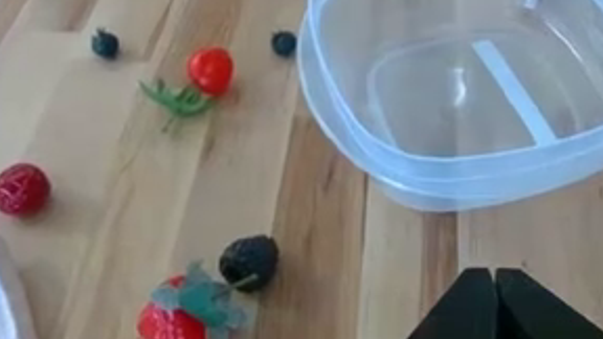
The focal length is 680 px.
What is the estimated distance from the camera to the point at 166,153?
0.371m

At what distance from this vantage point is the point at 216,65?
1.260ft

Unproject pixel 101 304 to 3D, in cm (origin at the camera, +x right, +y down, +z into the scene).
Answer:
(-8.5, 5.9, 31.9)

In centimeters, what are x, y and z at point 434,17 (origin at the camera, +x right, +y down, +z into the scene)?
(8.1, -9.2, 40.8)

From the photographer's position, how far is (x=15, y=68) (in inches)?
16.82

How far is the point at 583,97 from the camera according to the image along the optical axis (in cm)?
35.5

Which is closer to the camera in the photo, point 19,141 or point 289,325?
point 289,325

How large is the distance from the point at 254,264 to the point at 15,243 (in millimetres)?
119

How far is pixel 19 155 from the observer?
38.2 centimetres

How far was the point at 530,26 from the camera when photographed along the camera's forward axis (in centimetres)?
40.0

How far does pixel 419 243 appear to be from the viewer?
0.316 m

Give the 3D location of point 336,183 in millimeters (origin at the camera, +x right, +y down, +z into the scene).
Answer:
(19, 7, 345)

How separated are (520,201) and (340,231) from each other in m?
0.090

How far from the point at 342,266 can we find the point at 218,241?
6.0 centimetres

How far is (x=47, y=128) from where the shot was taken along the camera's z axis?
0.392m

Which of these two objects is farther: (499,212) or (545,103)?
(545,103)

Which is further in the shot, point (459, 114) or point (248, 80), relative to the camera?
point (248, 80)

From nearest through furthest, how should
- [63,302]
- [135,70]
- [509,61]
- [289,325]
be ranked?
[289,325]
[63,302]
[509,61]
[135,70]

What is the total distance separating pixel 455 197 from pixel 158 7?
238 millimetres

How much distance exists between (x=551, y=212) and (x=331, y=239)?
0.354 ft

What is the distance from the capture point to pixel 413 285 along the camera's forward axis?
302mm

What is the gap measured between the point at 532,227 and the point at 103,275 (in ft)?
0.654

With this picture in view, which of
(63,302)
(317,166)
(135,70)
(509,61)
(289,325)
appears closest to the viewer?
(289,325)
